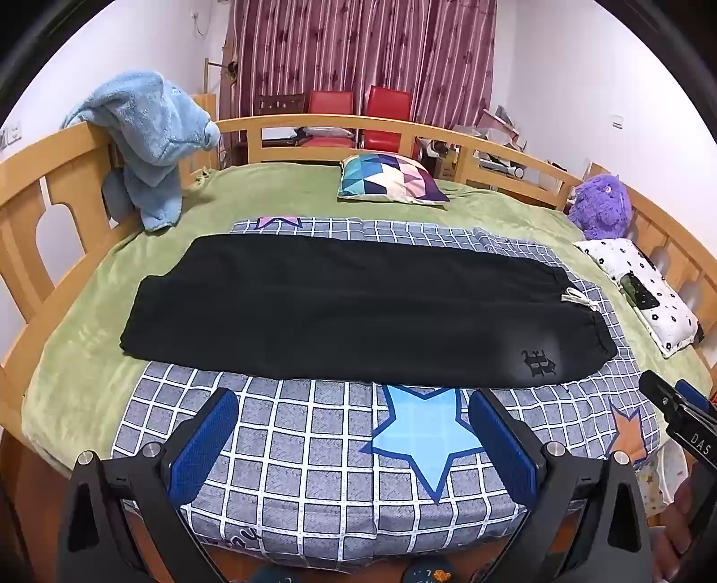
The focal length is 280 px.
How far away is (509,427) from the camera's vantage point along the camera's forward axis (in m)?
0.077

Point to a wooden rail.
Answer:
(53, 189)

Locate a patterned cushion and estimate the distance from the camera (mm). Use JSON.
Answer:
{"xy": [390, 179], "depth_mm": 834}

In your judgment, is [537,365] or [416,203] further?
[416,203]

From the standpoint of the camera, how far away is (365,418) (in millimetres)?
315

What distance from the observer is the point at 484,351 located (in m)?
0.392

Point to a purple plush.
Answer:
(601, 206)

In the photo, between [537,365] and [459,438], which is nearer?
[459,438]

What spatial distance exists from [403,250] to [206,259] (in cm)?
42.7

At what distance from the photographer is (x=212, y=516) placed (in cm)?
20.2

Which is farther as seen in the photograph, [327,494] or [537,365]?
[537,365]

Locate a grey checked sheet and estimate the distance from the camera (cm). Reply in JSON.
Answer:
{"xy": [313, 448], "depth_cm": 28.2}

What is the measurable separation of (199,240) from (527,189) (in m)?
1.460

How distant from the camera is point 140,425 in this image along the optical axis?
0.834 ft

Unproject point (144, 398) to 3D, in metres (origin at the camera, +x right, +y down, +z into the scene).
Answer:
(-0.284, 0.118, 0.282)

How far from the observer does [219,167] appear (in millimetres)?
1075

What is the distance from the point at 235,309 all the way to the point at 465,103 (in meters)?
2.705

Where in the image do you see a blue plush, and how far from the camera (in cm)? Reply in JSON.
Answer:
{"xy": [152, 139], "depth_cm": 43.9}

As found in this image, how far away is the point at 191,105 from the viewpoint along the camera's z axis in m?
0.523

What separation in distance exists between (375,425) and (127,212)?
0.878 m

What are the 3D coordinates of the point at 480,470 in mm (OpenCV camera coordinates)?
(153, 191, 268)

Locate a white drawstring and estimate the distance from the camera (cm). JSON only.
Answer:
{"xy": [578, 299], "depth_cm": 47.9}

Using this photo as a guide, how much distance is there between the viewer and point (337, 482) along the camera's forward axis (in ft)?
0.835
